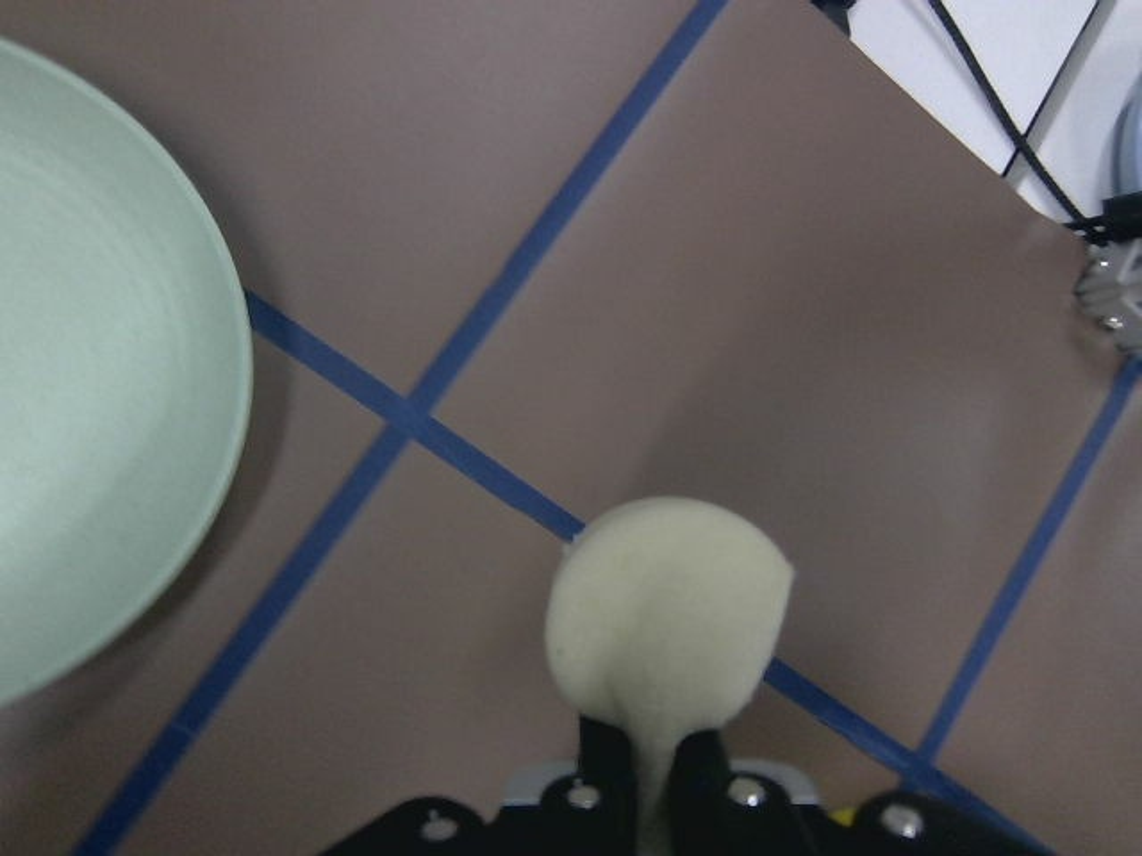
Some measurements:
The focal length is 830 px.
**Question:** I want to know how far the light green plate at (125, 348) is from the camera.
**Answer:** Roughly 25.0 cm

